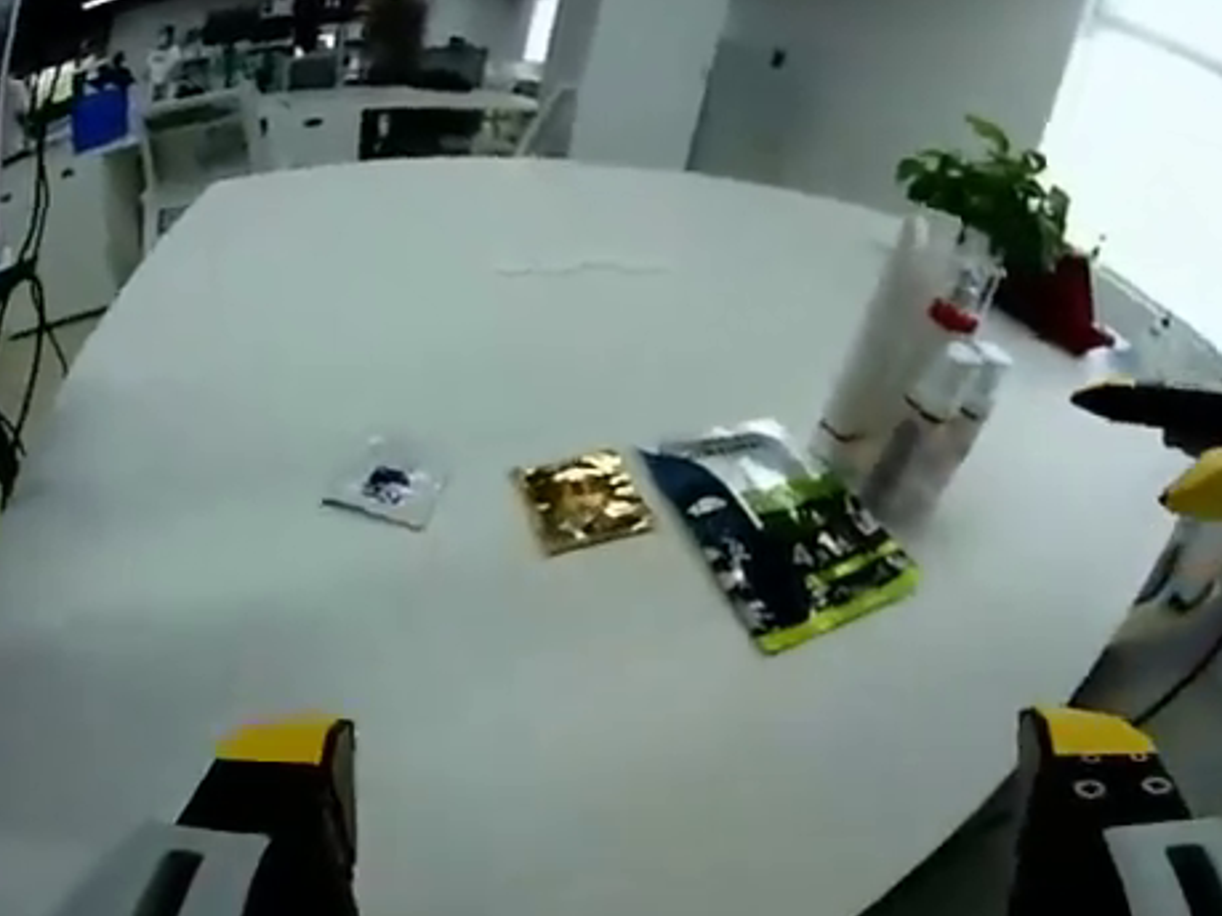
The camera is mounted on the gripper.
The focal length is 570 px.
The vector from the potted plant seen at (997,195) to the gold foil sachet seen at (584,501) has a length of thirty-eight inches.
